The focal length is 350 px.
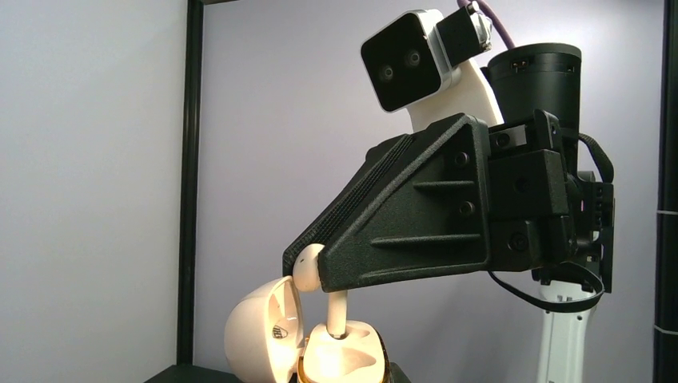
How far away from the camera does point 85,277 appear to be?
65.6 cm

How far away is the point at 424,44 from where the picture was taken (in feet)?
0.550

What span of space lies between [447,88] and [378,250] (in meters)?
0.105

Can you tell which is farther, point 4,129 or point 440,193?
point 4,129

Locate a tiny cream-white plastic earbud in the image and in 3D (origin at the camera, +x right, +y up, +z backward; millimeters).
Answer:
[306, 269], at (-12, -25, -118)

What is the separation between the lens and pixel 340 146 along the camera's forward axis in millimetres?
791

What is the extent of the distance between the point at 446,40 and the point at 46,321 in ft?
2.496

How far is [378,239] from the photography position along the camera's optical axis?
0.410 feet

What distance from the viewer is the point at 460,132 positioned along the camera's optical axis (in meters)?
0.148

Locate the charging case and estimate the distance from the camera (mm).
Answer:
(344,357), 105 mm

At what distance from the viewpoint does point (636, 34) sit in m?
0.622

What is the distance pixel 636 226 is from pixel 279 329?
0.755 metres

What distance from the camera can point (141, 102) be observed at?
760 millimetres

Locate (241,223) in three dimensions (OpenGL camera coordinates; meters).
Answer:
(-0.252, -0.072, -0.868)

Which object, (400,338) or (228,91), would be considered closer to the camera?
(400,338)

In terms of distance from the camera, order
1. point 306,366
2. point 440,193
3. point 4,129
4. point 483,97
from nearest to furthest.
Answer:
point 306,366, point 440,193, point 483,97, point 4,129

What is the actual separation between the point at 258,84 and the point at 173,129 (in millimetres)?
238

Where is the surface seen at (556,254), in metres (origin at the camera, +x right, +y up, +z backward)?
(0.087, -0.024, -0.141)

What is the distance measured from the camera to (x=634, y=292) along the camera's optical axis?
0.622 meters
